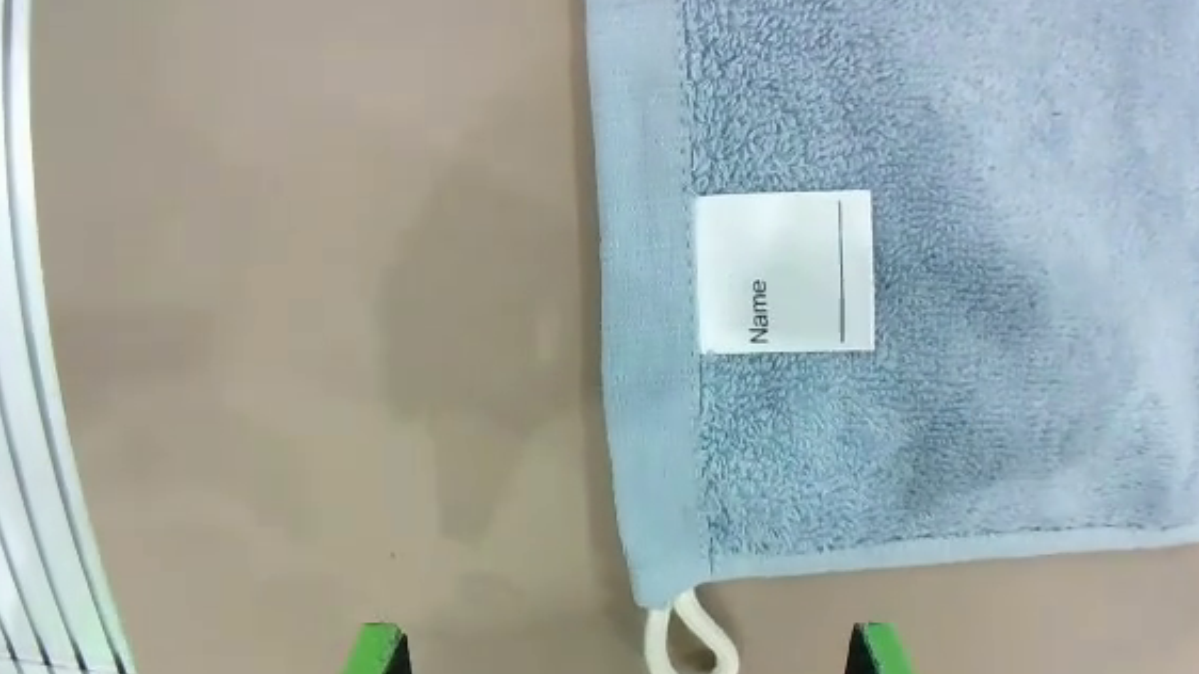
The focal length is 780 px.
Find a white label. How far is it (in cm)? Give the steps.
Pixel: (786, 271)
Edges: (782, 192), (786, 352)
Size in pixels = sqrt((786 - 782)^2 + (352 - 192)^2) = 160 px
Real size ≈ 3.2 cm
Depth = focal length * real size / size in pixels = 780 * 3.2 / 160 = 15.6 cm
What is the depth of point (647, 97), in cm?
13.5
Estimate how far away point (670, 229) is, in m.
0.144
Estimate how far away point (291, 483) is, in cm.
16.4
